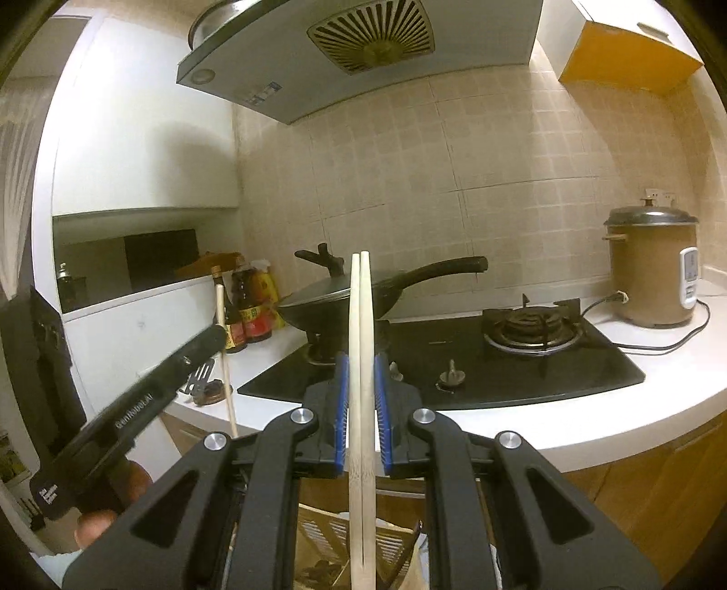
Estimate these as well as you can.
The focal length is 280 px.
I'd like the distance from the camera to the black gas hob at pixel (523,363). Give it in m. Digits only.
0.400
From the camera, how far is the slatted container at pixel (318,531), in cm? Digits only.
18.4
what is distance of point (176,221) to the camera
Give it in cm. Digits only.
88.8
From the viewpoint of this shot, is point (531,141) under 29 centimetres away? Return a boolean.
False
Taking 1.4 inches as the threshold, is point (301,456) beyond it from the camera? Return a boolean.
True
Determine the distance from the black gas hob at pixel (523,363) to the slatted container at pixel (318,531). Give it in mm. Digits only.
388
